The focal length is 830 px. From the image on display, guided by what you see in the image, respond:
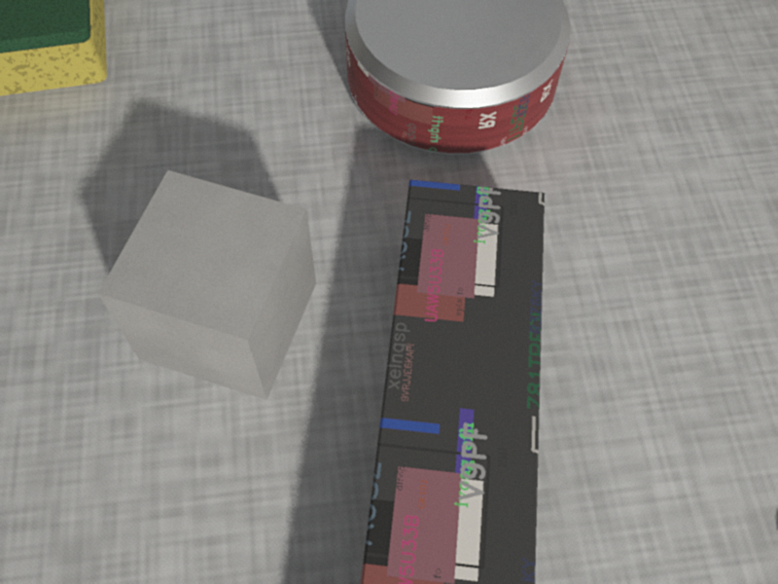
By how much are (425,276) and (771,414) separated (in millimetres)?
124

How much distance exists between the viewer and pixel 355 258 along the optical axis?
298 mm

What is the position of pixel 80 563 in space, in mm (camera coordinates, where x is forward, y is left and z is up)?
(246, 92, -81)

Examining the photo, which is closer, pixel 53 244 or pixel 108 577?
pixel 108 577

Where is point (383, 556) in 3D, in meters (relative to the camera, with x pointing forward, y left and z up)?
(0.215, 0.001, -0.068)

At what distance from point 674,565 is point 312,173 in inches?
7.24

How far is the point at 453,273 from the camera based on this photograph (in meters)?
0.255

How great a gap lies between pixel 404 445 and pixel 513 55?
15.1 cm

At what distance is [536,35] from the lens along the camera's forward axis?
30.3 centimetres

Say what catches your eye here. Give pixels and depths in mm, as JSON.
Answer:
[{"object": "cube", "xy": [213, 283], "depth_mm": 239}]

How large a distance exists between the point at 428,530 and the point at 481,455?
0.084 feet

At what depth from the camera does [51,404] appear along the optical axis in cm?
27.0

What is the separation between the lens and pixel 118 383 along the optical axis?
0.898ft

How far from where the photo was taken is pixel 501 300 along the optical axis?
0.823 feet

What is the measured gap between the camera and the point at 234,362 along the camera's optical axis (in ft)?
0.821

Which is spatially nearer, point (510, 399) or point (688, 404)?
point (510, 399)

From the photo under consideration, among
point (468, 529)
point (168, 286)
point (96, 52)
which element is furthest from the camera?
point (96, 52)

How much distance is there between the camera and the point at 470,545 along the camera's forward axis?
216 mm
